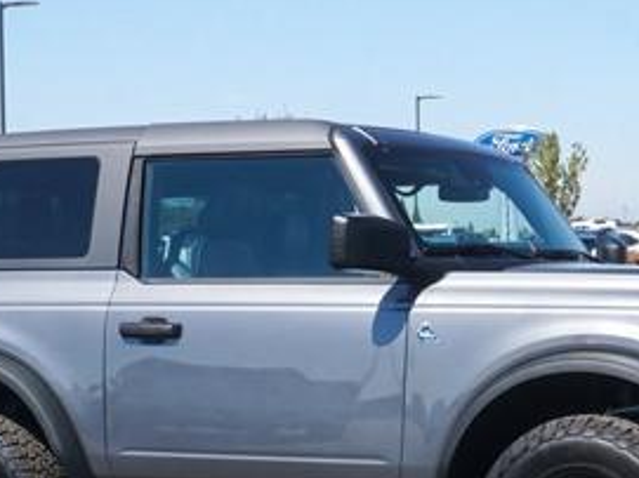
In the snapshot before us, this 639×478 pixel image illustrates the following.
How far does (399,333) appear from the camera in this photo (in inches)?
324

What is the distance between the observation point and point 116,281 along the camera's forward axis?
8951 mm

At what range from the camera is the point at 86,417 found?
29.2 ft

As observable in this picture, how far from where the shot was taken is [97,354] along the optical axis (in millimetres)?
8869

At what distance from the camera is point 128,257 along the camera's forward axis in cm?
898

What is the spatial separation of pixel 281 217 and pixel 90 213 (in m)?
0.95

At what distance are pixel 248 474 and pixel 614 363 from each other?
5.43 ft

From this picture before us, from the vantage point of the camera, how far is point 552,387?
820 centimetres

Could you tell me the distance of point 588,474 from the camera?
7825mm

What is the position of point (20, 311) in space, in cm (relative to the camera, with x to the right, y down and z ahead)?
(-130, 32, 909)

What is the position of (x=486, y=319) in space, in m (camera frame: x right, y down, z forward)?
(0.65, 0.31, 8.07)

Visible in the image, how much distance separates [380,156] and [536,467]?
1574mm

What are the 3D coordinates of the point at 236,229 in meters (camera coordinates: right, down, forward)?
(-0.35, -0.04, 8.81)

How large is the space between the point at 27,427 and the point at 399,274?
211cm

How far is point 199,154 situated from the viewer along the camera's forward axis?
8929 mm

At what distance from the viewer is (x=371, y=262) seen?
7989 mm

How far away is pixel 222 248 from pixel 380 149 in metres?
0.79

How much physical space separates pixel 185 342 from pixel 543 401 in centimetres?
152
